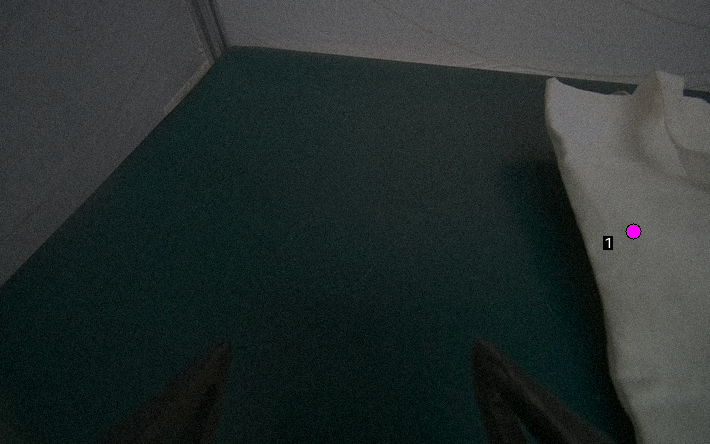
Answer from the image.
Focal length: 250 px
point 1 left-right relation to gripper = right
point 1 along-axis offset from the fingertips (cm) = 6.9
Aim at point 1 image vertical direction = up
